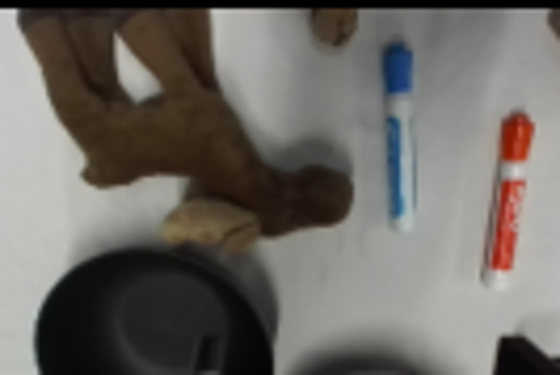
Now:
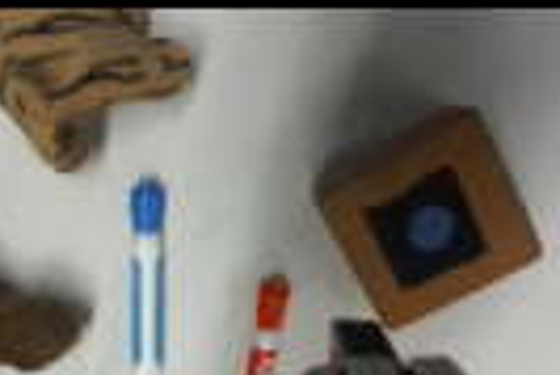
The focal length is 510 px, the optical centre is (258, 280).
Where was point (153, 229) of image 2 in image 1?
[405, 87]
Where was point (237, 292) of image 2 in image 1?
[480, 135]
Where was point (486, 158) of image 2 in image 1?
out of view
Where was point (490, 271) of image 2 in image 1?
out of view
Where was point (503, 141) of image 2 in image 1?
out of view
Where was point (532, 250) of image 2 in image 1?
out of view
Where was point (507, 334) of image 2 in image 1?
out of view
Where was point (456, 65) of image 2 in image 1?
out of view
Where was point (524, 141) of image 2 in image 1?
out of view
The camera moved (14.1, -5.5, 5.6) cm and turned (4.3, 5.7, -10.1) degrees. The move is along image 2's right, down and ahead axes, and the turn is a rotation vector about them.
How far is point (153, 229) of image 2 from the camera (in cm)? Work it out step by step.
In image 1: (405, 87)
Lens distortion: small
With the camera's turn undone = (405, 87) rotated by (-4.3, -5.7, 10.1) degrees = (375, 157)
Shift in x = 375 − 153 = 222 px
Pixels from centre = 375 − 258 = 117 px
Depth = (focal length × move right − pixels from centre × move ahead) / shift = (510 × 14.1 − 117 × 5.6) / 222 = (7191 − 655.2) / 222 = 6535.8 / 222 = 29.4 cm
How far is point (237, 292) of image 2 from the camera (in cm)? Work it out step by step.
In image 1: (480, 135)
Lens distortion: small
With the camera's turn undone = (480, 135) rotated by (-4.3, -5.7, 10.1) degrees = (437, 215)
Shift in x = 437 − 237 = 200 px
Pixels from centre = 437 − 258 = 179 px
Depth = (focal length × move right − pixels from centre × move ahead) / shift = (510 × 14.1 − 179 × 5.6) / 200 = (7191 − 1002.4) / 200 = 6188.6 / 200 = 30.9 cm
